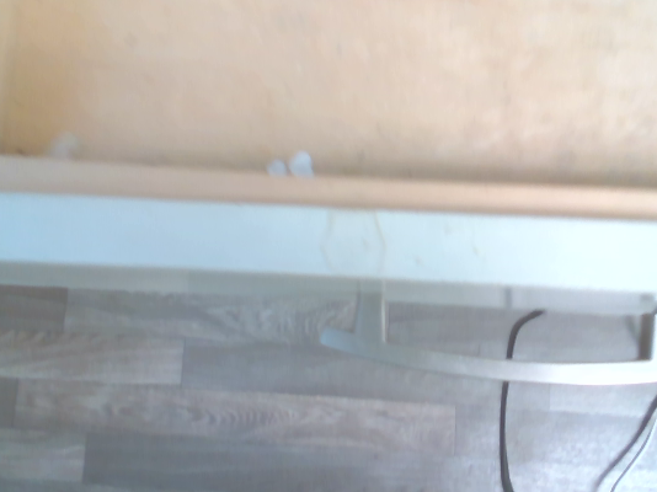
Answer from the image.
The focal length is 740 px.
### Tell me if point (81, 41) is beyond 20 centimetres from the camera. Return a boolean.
True

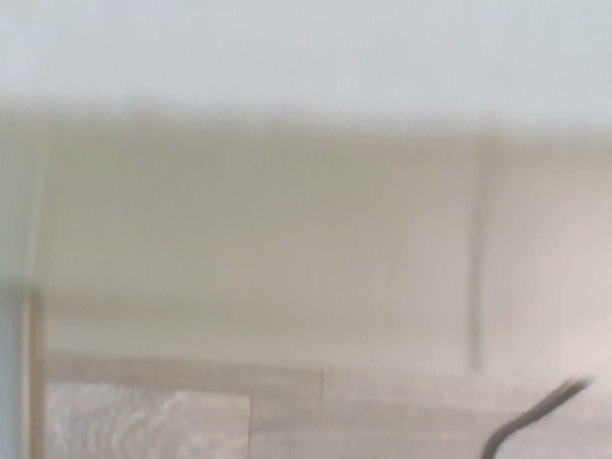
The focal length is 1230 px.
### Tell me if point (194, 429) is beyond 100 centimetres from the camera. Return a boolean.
False

